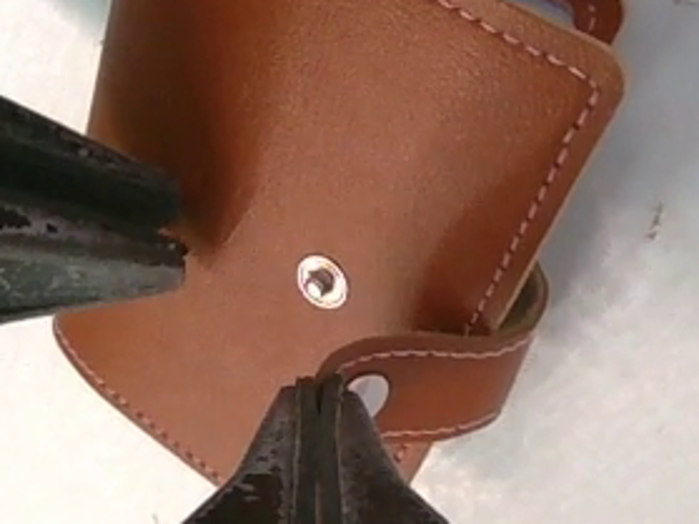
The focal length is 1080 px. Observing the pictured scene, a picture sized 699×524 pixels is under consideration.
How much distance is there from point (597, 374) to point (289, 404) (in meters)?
0.068

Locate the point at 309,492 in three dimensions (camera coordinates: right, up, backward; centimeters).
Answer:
(-0.4, -2.2, -10.3)

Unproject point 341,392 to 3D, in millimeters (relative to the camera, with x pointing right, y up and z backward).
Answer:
(-1, -16, -136)

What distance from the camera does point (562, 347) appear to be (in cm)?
18.0

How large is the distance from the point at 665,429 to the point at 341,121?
0.077 metres

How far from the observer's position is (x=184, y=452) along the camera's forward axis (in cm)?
19.3

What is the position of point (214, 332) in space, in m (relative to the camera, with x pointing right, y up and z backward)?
(-0.022, -0.012, -0.178)

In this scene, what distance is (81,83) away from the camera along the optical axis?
19.8cm

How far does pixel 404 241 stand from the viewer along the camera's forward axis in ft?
0.503

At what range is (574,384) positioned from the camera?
18.3 centimetres

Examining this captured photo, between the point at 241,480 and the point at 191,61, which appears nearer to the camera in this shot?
the point at 241,480

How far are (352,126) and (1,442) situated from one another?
15.6 cm

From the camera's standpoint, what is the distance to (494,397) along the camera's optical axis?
0.166m

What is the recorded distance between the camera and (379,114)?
0.147 m

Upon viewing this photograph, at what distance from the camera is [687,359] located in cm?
17.1

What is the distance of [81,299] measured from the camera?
6.50 inches

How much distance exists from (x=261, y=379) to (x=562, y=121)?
0.224 ft

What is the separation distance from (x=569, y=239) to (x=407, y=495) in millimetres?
78

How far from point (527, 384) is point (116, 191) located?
7.8 cm

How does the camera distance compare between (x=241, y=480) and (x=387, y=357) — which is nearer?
(x=241, y=480)
